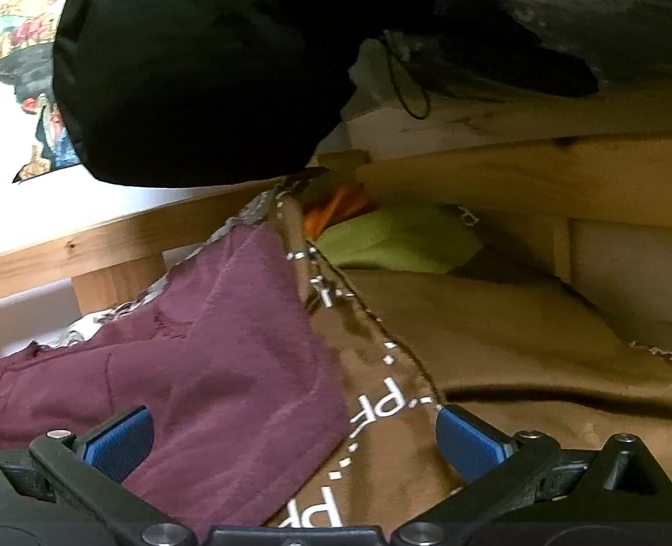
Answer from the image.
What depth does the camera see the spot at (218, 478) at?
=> The distance from the camera to the spot at (218, 478) is 191mm.
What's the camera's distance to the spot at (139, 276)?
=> The spot at (139, 276) has a depth from the camera of 480mm.
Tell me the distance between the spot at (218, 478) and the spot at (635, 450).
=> The vector from the spot at (218, 478) to the spot at (635, 450) has a length of 181mm.
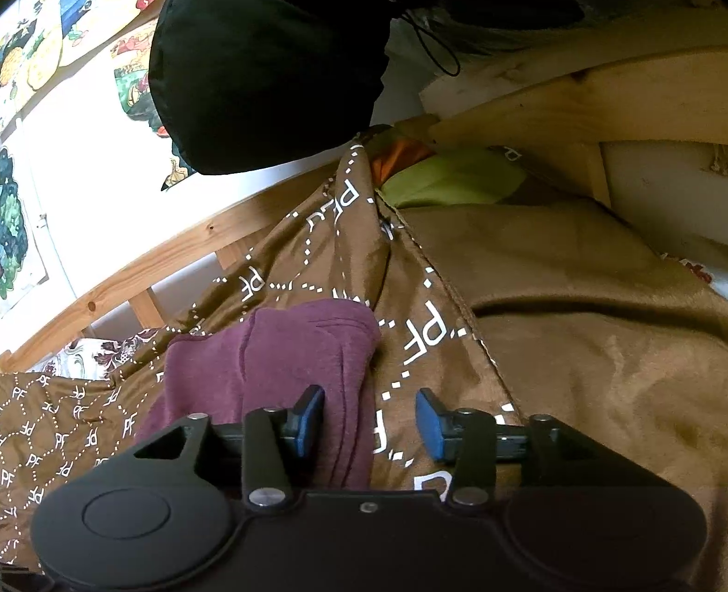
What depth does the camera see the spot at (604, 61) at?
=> The distance from the camera to the spot at (604, 61) is 141mm.
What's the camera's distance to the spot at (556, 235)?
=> The spot at (556, 235) has a depth from the camera of 184mm.
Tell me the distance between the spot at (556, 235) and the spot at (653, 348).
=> The vector from the spot at (556, 235) to the spot at (653, 348) has a length of 97mm.
